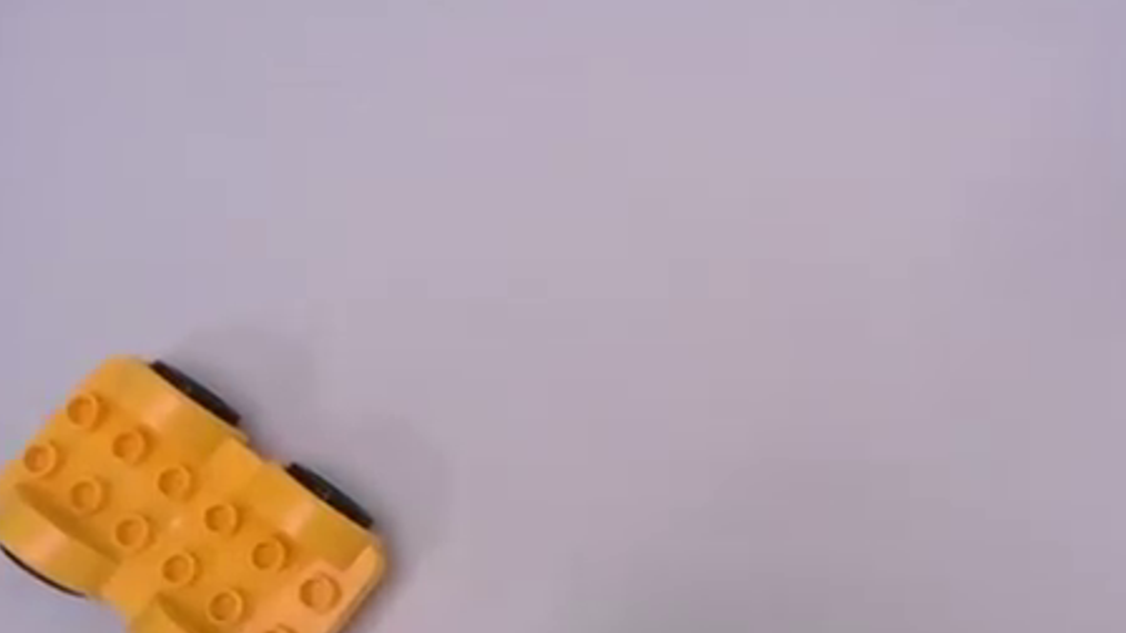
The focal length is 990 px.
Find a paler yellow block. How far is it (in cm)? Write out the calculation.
Location: (142, 506)
Edge pixels: (121, 612), (252, 450)
Size in the image = sqrt((252 - 121)**2 + (612 - 450)**2) = 208 px
Physical size ~ 5.1 cm
Distance from the camera = focal length * physical size / size in the image = 990 * 5.1 / 208 = 24.3 cm
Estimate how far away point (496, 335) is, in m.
0.28
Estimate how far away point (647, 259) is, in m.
0.29
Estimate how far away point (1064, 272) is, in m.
0.29
